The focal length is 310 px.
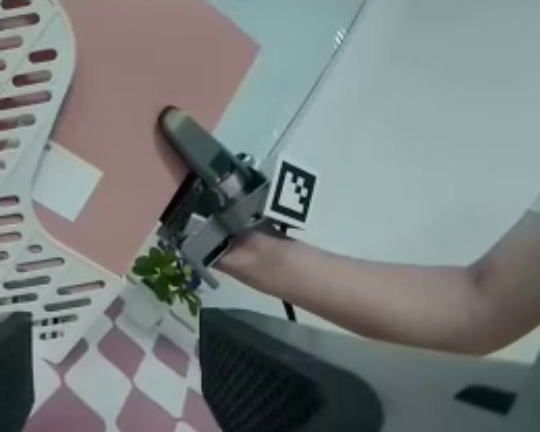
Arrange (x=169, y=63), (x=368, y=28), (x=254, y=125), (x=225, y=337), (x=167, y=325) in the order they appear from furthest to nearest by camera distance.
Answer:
(x=368, y=28) → (x=254, y=125) → (x=167, y=325) → (x=169, y=63) → (x=225, y=337)

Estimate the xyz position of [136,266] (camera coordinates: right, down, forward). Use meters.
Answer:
(-0.197, 0.084, 0.455)

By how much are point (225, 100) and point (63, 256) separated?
0.722 ft

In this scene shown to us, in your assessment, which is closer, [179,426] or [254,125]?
[179,426]

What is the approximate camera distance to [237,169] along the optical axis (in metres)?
0.317

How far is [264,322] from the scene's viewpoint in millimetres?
89

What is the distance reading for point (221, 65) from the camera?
0.966 ft

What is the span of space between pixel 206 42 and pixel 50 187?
20.6cm

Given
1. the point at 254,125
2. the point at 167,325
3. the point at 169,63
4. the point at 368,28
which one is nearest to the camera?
the point at 169,63

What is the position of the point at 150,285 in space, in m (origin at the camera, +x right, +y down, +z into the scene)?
(-0.175, 0.113, 0.463)

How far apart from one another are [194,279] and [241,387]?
42.3cm

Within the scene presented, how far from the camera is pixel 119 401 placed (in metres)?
0.309

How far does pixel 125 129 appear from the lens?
24.7cm

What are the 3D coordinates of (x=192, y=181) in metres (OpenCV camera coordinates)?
(-0.077, -0.034, 0.317)

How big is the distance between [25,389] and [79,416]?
0.248 meters

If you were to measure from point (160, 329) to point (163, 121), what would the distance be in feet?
1.344

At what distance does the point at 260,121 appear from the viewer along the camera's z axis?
969mm

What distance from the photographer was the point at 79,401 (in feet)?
0.855

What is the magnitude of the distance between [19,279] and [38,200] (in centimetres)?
8.0

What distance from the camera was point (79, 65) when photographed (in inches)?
8.12

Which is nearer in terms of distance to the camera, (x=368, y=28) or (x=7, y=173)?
(x=7, y=173)

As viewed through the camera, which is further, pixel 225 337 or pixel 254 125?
pixel 254 125

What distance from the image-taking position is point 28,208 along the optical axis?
20.5 centimetres
